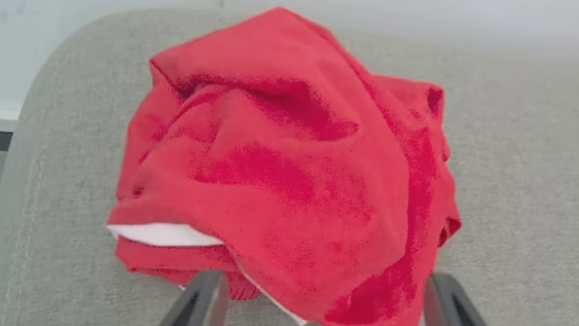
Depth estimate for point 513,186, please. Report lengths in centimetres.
Around 29.8 cm
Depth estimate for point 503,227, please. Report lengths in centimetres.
Around 27.7 cm
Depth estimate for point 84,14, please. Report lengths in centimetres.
Around 50.2 cm
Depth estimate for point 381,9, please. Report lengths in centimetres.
Around 49.0 cm
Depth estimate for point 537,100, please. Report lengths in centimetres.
Around 35.9 cm
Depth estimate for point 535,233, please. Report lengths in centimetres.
Around 27.8 cm
